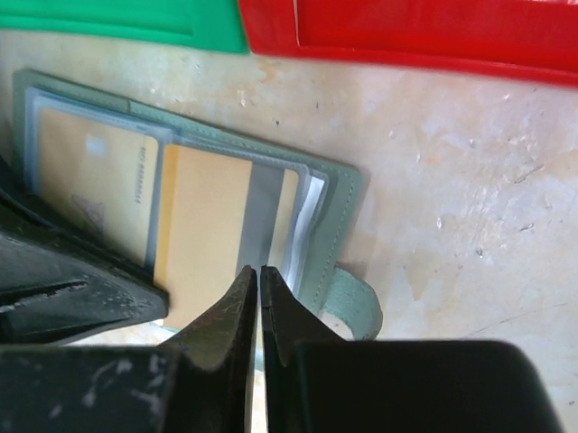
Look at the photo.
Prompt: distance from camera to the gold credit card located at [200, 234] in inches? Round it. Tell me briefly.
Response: Close to 6 inches.

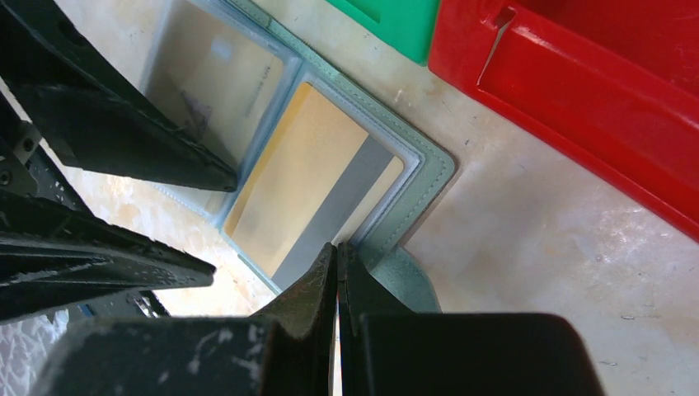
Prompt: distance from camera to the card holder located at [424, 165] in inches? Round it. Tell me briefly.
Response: Close to 5 inches.

